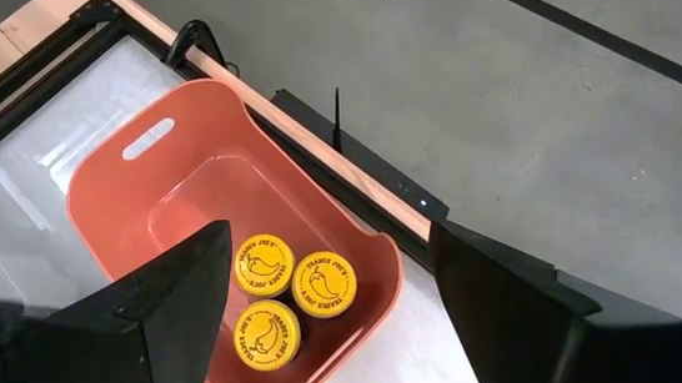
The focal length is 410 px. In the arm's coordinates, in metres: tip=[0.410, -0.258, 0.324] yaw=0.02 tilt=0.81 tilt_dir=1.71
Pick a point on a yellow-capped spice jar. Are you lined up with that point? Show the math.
Yellow-capped spice jar: pixel (324, 278)
Spot straight below the gripper: (343, 324)
Gap right in the image ~ -0.013 m
Gap up in the image ~ 0.029 m
Image right, in the arm's axes = (cos(yaw), sin(yaw)) = (cos(0.02), sin(0.02)) = (1.000, 0.020)
Image up, in the arm's axes = (-sin(yaw), cos(yaw)) = (-0.020, 1.000)
Move = gap right * image right + gap up * image up = -0.013 * (1.000, 0.020) + 0.029 * (-0.020, 1.000) = (-0.014, 0.029) m
Target = tip + move = (0.410, -0.258) + (-0.014, 0.029) = (0.396, -0.229) m
Length of the move = sqrt((-0.014)**2 + 0.029**2) = 0.032 m
Lined up (within 0.02 m)? 0.032 >= 0.02, so no
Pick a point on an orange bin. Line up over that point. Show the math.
Orange bin: pixel (212, 172)
Spot straight below the gripper: (343, 324)
Gap right in the image ~ -0.146 m
Gap up in the image ~ 0.170 m
Image right, in the arm's axes = (cos(yaw), sin(yaw)) = (cos(0.02), sin(0.02)) = (1.000, 0.020)
Image up, in the arm's axes = (-sin(yaw), cos(yaw)) = (-0.020, 1.000)
Move = gap right * image right + gap up * image up = -0.146 * (1.000, 0.020) + 0.170 * (-0.020, 1.000) = (-0.149, 0.167) m
Target = tip + move = (0.410, -0.258) + (-0.149, 0.167) = (0.261, -0.091) m
Length of the move = sqrt((-0.149)**2 + 0.167**2) = 0.224 m
Lined up before the move (within 0.02 m)? 0.224 >= 0.02, so no
